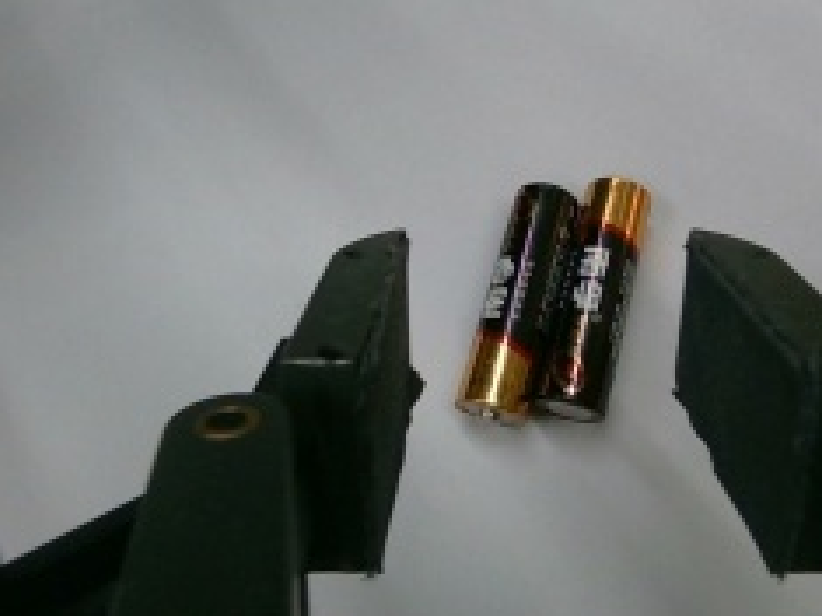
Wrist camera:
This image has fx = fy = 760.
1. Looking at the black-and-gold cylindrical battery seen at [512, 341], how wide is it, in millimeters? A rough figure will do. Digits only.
14
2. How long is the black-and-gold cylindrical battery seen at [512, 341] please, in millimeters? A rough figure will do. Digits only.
49
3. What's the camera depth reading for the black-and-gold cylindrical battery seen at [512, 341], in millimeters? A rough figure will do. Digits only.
144
